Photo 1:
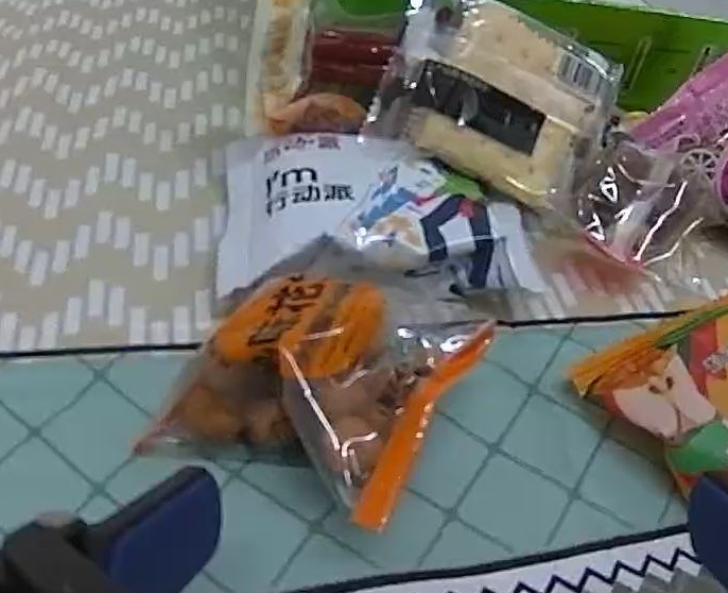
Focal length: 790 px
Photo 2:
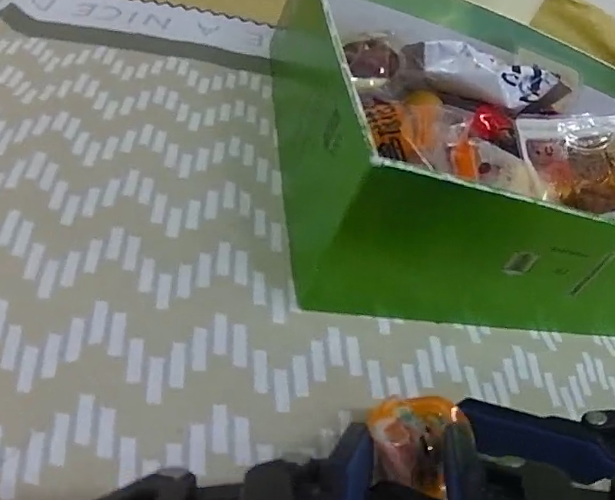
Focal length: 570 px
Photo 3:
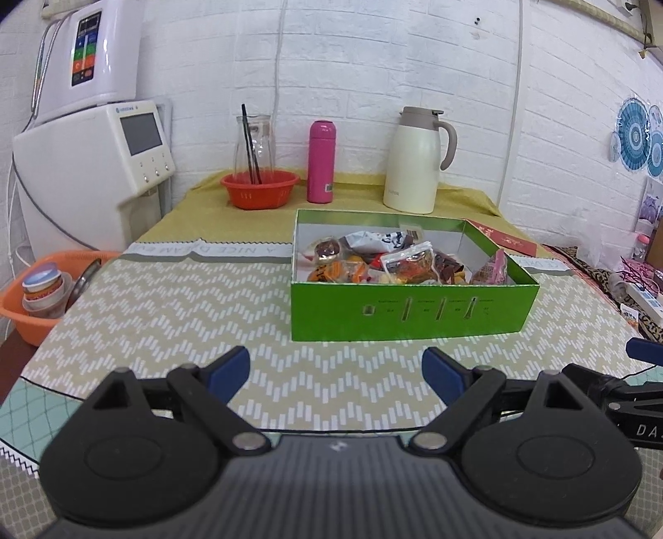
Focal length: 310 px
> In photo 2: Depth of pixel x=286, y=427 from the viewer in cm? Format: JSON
{"estimate_cm": 17.1}
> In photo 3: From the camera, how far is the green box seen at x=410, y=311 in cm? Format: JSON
{"estimate_cm": 29.4}
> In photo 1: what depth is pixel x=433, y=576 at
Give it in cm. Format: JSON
{"estimate_cm": 18.4}
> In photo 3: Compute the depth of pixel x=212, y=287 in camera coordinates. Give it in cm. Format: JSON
{"estimate_cm": 37.0}
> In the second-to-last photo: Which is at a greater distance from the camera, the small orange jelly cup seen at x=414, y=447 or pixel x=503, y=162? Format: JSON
{"estimate": "pixel x=503, y=162"}
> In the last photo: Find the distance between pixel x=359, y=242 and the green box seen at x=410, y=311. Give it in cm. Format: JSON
{"estimate_cm": 15.0}
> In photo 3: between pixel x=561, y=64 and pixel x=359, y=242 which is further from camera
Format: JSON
{"estimate": "pixel x=561, y=64"}
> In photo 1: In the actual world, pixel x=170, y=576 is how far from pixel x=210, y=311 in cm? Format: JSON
{"estimate_cm": 12.6}
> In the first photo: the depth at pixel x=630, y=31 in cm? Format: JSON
{"estimate_cm": 30.5}
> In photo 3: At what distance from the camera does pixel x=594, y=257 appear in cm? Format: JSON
{"estimate_cm": 73.7}
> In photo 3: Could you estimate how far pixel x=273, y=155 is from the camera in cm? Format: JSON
{"estimate_cm": 73.9}
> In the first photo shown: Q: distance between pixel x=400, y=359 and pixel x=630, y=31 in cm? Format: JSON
{"estimate_cm": 19.6}
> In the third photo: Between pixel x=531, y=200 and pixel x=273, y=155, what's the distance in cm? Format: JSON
{"estimate_cm": 79.5}
